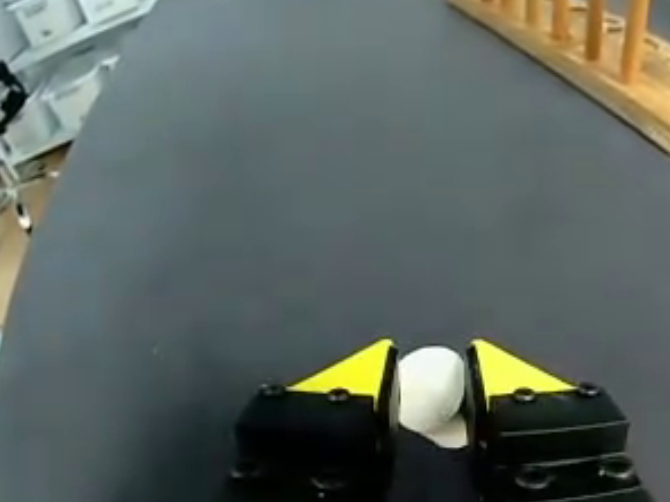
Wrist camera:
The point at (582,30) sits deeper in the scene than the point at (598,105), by 33 millimetres.
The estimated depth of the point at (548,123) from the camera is 203 millimetres.
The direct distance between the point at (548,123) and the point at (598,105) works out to 32 millimetres.
